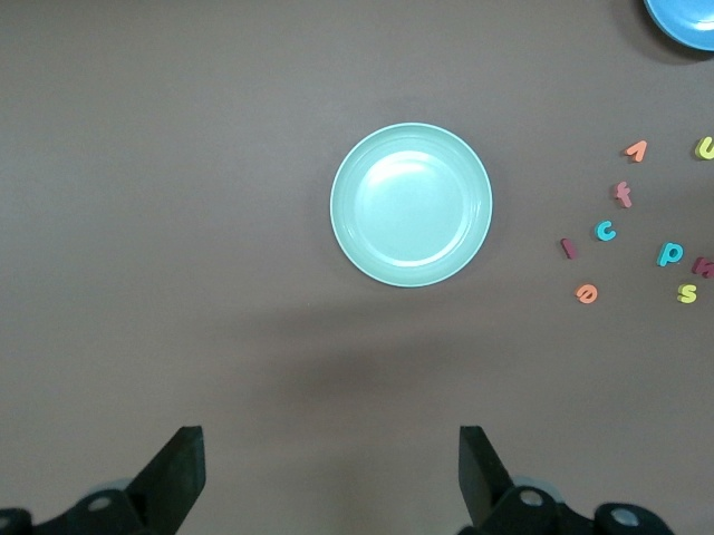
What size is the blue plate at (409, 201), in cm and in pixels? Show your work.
Actual size ~ 19.7 cm
Edges: (411, 124), (411, 287)
Size in the image = 287 - 124 = 163 px
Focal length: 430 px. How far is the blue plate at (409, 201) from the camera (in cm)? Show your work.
Depth = focal length * actual size / size in the image = 430 * 19.7 / 163 = 52.0 cm
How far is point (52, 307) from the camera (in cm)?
56.5
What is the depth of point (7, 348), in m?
0.57
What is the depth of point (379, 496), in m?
0.61
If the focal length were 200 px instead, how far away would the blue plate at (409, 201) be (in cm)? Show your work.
Depth = focal length * actual size / size in the image = 200 * 19.7 / 163 = 24.2 cm
